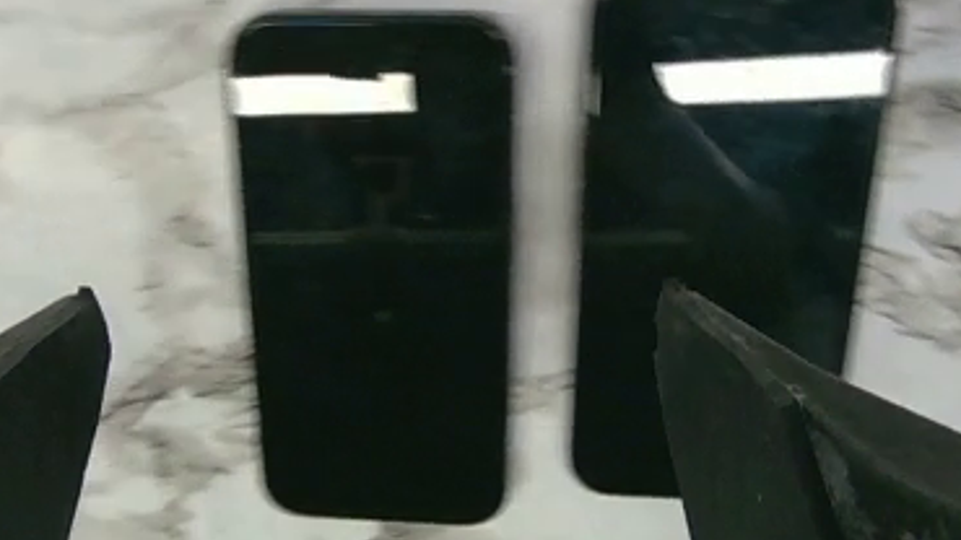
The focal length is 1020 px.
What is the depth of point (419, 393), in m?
0.278
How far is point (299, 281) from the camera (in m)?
0.269
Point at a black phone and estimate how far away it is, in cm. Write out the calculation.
Pixel: (370, 112)
Edges: (248, 268), (510, 268)
Span in the image = 510 - 248 = 262 px
Real span ≈ 6.9 cm
Distance from the camera = focal length * real span / span in the image = 1020 * 6.9 / 262 = 26.9 cm
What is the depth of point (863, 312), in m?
0.268
